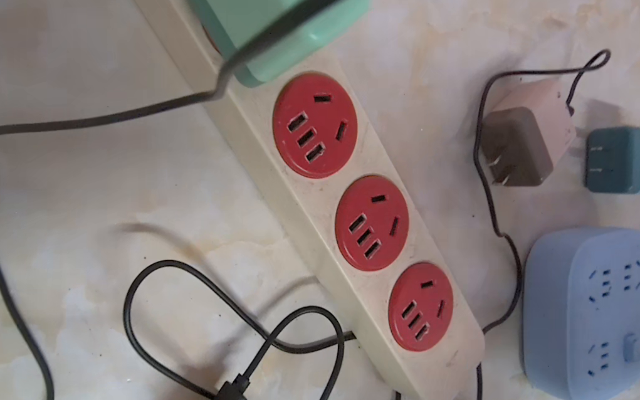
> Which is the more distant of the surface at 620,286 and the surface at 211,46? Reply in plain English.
The surface at 620,286 is further.
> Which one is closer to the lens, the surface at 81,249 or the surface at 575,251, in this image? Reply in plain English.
The closer one is the surface at 81,249.
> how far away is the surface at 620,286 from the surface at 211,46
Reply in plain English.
It's about 28.3cm.
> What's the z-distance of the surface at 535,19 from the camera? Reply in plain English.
Roughly 28.4cm from the viewpoint.
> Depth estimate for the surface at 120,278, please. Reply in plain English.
15.0cm.
